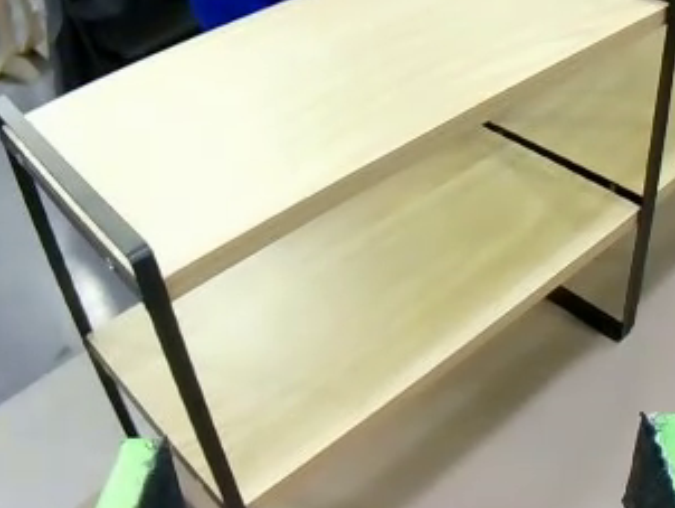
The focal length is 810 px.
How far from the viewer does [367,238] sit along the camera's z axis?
2.078ft

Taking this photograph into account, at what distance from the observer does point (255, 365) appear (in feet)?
1.79

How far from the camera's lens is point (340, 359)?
0.54 metres

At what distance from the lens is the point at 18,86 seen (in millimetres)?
3225

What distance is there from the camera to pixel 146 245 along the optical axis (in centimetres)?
33.0

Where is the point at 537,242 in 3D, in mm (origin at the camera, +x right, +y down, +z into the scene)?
(153, -8, 607)

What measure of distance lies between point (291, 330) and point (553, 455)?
251 mm

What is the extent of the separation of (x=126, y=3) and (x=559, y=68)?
1.59 metres

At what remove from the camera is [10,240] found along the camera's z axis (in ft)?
7.88

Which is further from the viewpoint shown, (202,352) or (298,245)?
(298,245)

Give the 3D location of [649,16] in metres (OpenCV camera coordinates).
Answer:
(0.206, -0.159, 0.497)

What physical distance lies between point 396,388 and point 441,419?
0.18 metres

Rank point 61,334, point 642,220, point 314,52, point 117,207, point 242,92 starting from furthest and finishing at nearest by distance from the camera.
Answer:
1. point 61,334
2. point 642,220
3. point 314,52
4. point 242,92
5. point 117,207

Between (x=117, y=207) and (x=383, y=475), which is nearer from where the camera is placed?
(x=117, y=207)

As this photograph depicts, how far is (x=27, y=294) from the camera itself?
86.23 inches

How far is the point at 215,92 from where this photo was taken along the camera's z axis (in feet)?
1.51

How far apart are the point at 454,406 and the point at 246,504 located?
281 mm

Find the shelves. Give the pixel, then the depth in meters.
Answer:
(360,119), 0.422 meters
